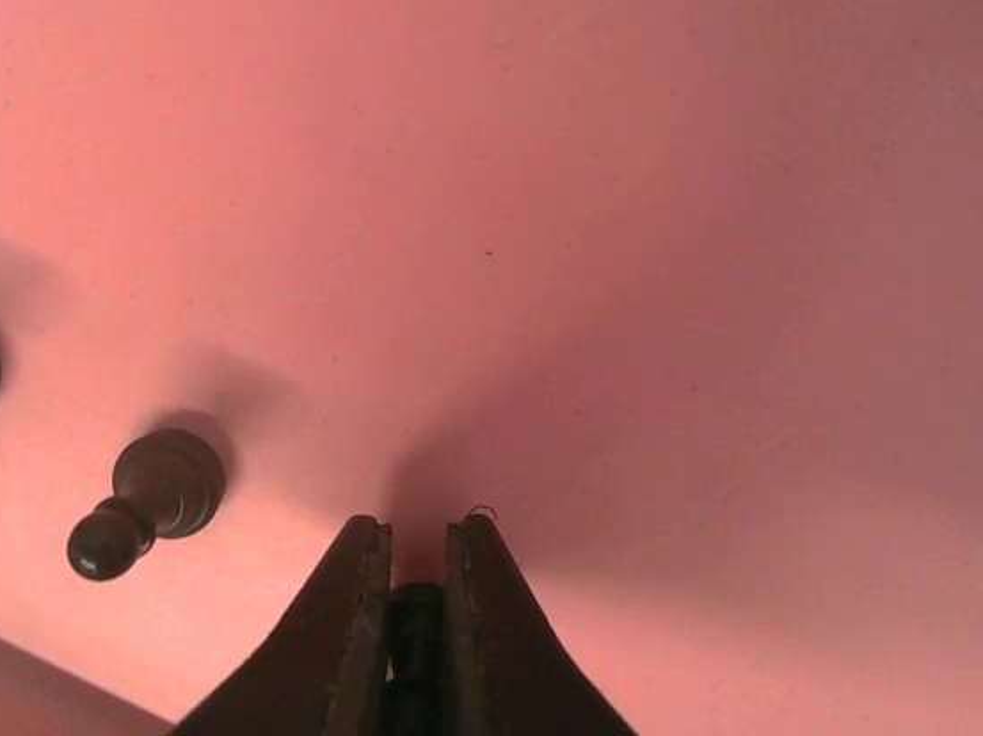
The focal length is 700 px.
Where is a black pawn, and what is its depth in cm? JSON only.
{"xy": [167, 473], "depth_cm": 9.4}
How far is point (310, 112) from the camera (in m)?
0.09
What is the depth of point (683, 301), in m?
0.09
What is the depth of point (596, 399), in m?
0.09
